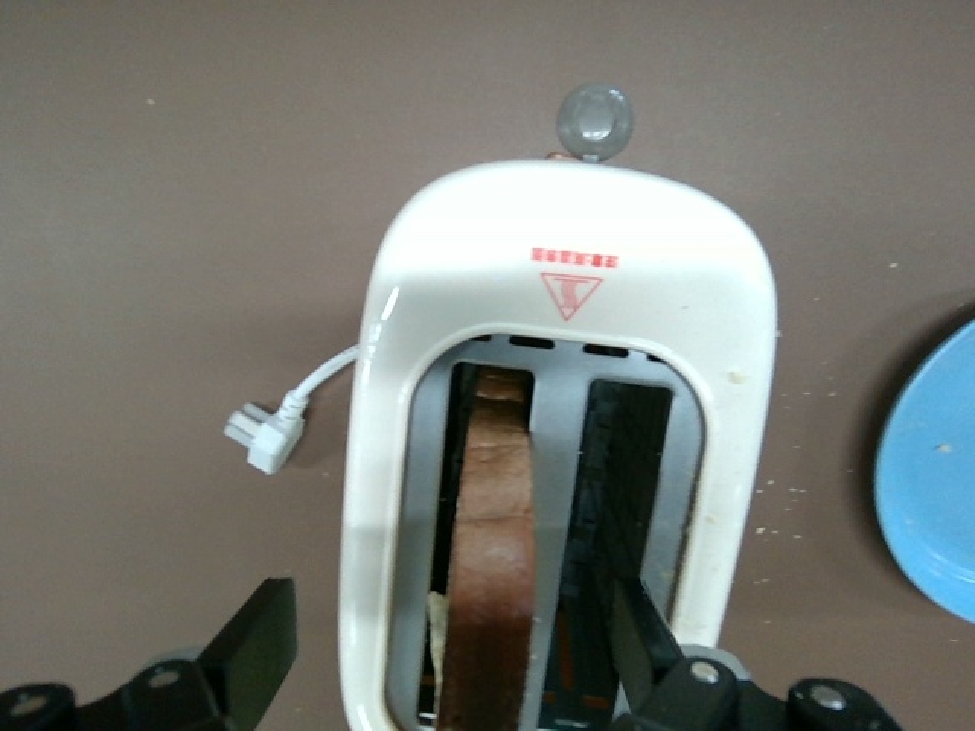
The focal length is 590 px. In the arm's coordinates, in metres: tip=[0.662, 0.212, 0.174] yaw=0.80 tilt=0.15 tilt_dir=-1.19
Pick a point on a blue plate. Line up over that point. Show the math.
Blue plate: pixel (925, 460)
Spot straight below the gripper: (455, 595)
Error right in the image ~ 0.242 m
Error up in the image ~ -0.028 m (measured in the arm's xy plane; from this camera angle, the point appears above the landing spot)
Image right, in the arm's axes = (cos(yaw), sin(yaw)) = (cos(0.80), sin(0.80)) = (0.697, 0.717)
Image up, in the arm's axes = (-sin(yaw), cos(yaw)) = (-0.717, 0.697)
Move = error right * image right + error up * image up = 0.242 * (0.697, 0.717) + (-0.028) * (-0.717, 0.697) = (0.189, 0.154) m
Goal = tip + move = (0.662, 0.212) + (0.189, 0.154) = (0.851, 0.366) m
Length of the move = sqrt(0.189**2 + 0.154**2) = 0.244 m
Already lined up (within 0.02 m)? 0.244 >= 0.02, so no
